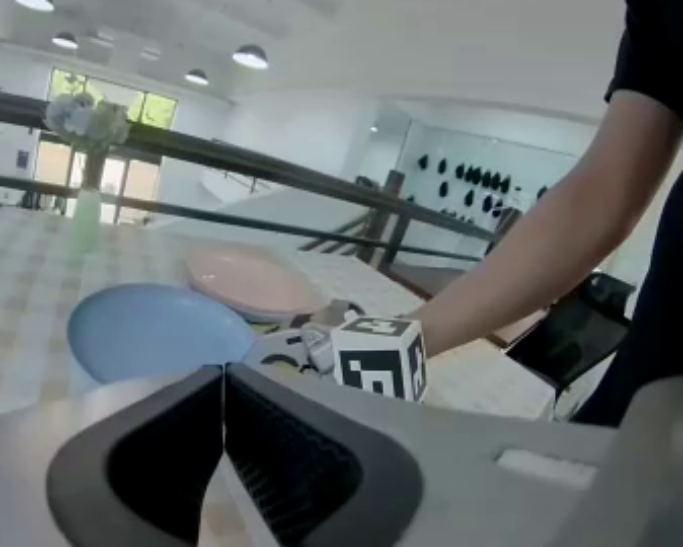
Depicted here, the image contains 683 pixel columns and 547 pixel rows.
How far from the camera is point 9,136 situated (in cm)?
304.4

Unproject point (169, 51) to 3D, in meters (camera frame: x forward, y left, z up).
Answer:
(4.053, 2.923, 4.106)

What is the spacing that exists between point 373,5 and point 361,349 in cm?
473.9

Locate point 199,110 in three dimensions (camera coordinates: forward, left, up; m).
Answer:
(4.971, 2.628, 3.202)

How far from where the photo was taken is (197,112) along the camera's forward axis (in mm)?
4977

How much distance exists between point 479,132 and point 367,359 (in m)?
4.869

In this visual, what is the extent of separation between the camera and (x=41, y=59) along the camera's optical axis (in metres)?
2.907

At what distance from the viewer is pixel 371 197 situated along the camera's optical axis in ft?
4.278

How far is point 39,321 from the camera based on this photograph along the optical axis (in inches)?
10.58

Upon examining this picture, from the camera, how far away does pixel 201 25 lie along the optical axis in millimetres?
3619

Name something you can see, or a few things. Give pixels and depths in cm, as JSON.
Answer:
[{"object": "blue plate", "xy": [159, 333], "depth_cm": 38.4}]

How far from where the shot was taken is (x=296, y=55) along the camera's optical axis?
435.8cm

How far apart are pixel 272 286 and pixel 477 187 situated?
4.380 metres

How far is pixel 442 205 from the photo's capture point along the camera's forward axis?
184.63 inches

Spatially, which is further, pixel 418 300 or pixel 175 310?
pixel 418 300

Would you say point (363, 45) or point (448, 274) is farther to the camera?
point (363, 45)

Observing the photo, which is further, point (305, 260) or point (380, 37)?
point (380, 37)

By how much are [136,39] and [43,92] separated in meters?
2.222
